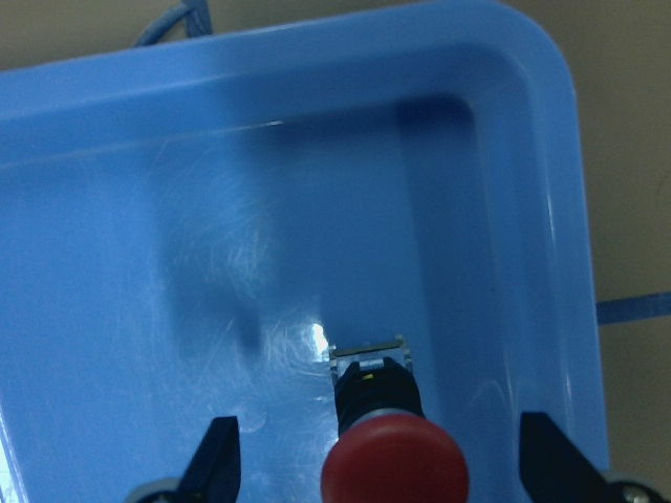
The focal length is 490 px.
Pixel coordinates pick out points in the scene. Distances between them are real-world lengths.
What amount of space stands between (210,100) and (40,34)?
7.4 cm

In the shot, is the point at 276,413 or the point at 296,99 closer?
the point at 296,99

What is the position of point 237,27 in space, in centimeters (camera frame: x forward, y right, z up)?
(17.9, -3.7, 8.3)

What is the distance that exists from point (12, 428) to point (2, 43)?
0.148 metres

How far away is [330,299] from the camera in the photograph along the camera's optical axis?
7.51 inches

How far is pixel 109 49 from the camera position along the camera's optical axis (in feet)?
0.586

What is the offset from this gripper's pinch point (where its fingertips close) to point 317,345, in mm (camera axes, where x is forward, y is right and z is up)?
(33, -21, 21)

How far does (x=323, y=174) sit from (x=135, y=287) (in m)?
0.085

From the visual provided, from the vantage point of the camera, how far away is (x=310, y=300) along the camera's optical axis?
0.626 feet

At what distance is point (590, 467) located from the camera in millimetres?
113

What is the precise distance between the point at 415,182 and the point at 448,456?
101 millimetres

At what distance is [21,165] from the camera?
0.175 metres

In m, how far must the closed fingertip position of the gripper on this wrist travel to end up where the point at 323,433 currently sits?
0.045

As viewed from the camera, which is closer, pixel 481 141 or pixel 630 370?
pixel 481 141

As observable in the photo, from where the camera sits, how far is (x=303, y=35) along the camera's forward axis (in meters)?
0.153

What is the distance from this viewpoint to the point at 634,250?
197 millimetres

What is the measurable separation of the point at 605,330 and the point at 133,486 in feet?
0.672

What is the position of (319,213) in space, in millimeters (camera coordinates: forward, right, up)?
(186, -7, 15)

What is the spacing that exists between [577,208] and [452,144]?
0.163 ft

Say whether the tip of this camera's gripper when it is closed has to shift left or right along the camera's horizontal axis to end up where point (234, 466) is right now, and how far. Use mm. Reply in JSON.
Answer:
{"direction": "left", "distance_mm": 42}

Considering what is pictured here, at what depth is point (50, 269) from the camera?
0.186m

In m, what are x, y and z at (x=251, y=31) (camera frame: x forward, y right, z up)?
(0.152, -0.027, 0.069)

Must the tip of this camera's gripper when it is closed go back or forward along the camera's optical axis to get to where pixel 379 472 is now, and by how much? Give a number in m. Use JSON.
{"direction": "back", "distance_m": 0.041}

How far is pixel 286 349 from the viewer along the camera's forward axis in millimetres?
194

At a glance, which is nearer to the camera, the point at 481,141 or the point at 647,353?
the point at 481,141
